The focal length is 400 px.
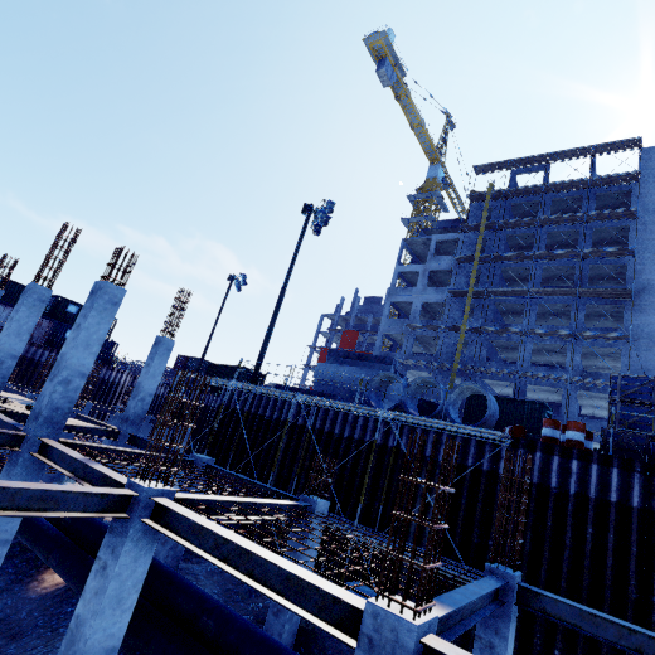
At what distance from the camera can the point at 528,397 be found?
41.2 m

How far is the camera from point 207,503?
8340mm

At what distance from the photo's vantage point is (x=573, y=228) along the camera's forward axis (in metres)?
37.8

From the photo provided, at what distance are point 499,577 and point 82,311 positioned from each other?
11.8 meters

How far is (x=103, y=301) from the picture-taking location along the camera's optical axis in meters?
11.2

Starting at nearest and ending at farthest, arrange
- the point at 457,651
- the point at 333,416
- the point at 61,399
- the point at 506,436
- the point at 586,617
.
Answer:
the point at 457,651
the point at 586,617
the point at 61,399
the point at 506,436
the point at 333,416

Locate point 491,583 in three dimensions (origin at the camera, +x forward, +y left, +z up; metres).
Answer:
(7.12, -3.00, -4.64)

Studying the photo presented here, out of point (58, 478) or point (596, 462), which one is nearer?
point (596, 462)

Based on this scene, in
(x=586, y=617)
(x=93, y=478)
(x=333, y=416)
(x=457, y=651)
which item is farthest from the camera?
(x=333, y=416)

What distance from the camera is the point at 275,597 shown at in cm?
513

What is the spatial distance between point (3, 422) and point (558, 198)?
46142 mm

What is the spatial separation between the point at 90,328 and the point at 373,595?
35.8 ft

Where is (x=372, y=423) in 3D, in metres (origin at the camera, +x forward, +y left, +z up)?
(15.63, -1.80, -3.75)

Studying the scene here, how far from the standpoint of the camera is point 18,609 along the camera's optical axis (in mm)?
11632

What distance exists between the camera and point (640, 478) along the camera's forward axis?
1040 cm

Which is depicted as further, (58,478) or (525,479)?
(58,478)

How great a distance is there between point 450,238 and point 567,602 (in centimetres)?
4254

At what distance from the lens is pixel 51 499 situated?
20.4ft

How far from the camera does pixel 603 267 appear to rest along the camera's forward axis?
36.2 meters

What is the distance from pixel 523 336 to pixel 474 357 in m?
4.95

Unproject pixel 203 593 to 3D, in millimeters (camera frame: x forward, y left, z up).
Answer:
(8793, 2593, -5657)

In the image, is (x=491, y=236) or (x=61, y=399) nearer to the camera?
(x=61, y=399)

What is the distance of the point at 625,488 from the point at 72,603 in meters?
15.3
